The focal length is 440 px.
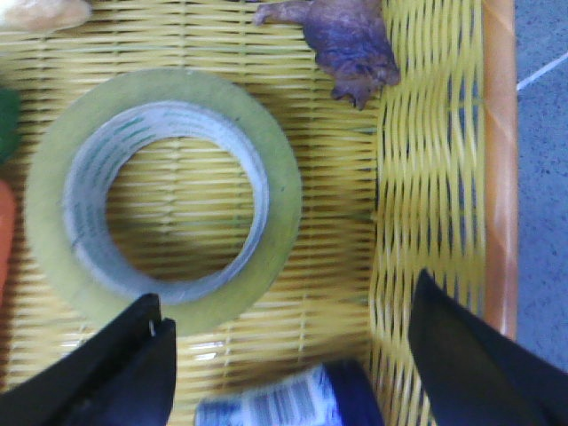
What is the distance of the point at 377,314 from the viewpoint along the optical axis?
0.751 feet

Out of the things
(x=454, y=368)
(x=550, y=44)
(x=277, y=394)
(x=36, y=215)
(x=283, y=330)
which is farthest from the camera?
(x=550, y=44)

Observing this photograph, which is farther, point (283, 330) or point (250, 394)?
point (283, 330)

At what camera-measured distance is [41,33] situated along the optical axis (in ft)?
0.744

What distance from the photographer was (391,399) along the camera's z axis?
0.215 metres

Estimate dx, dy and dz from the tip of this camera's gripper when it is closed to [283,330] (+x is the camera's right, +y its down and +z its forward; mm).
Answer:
(-2, 35, 113)

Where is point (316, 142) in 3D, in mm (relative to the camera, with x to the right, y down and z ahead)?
(19, -33, 238)

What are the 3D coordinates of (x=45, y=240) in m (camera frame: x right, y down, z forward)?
(-0.092, 0.015, 0.172)

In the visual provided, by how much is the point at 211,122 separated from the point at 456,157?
0.109 m

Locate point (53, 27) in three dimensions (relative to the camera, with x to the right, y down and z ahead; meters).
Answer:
(-0.106, -0.082, 0.205)

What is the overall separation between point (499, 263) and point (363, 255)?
2.87 inches

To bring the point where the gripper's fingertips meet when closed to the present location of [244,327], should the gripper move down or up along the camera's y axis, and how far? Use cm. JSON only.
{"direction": "down", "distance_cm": 3.3}

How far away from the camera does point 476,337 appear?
8.5 cm

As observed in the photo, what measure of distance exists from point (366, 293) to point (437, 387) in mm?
138

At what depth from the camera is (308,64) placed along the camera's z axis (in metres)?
0.240

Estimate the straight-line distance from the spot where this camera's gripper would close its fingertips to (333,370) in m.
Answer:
0.097

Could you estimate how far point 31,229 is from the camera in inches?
6.77

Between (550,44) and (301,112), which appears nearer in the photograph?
(301,112)

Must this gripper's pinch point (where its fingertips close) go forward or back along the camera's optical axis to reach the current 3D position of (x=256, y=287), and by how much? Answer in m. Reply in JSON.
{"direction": "forward", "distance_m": 0.064}

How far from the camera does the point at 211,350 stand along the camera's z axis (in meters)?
0.225

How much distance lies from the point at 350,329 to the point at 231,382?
67 mm

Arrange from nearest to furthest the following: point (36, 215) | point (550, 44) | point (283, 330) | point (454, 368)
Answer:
point (454, 368), point (36, 215), point (283, 330), point (550, 44)

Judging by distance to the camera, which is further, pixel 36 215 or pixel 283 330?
pixel 283 330

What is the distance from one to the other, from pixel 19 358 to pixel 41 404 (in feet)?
0.592

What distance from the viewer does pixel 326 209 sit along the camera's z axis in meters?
0.238

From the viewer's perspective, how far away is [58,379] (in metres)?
0.076

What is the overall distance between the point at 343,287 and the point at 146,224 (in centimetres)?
10.9
